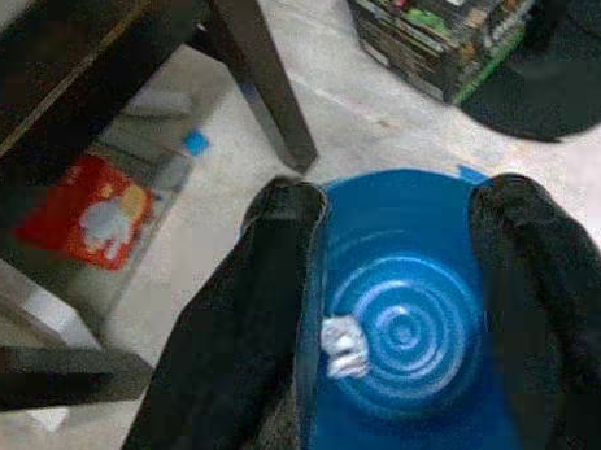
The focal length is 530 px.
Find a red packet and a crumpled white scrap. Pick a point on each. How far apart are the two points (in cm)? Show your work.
Red packet: at (85, 221), depth: about 58.9 cm
Crumpled white scrap: at (343, 344), depth: about 61.7 cm
Offset across the image: about 32.2 cm
Depth offset = 61.7 - 58.9 = 2.8 cm
Straight-line distance = sqrt(offset across the image^2 + depth offset^2) = sqrt(32.2^2 + 2.8^2) = 32.3 cm
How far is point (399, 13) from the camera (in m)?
0.63
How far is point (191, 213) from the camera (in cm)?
71.9
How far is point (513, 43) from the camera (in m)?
0.72
